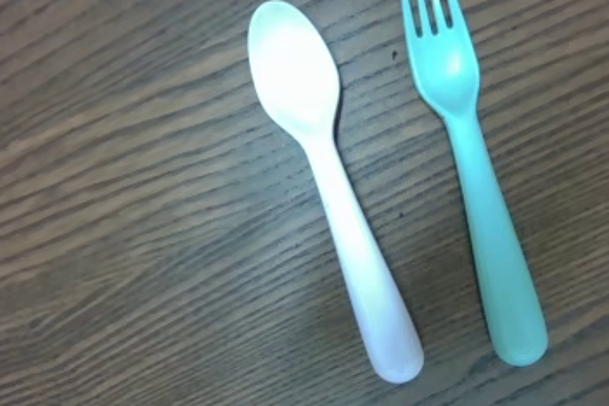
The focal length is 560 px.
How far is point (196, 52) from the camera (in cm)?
23.0
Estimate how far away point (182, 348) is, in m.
0.243
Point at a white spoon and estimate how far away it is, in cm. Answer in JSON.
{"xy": [296, 75], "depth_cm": 21.9}
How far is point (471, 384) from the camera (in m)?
0.235
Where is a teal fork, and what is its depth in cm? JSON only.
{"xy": [442, 49], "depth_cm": 21.6}
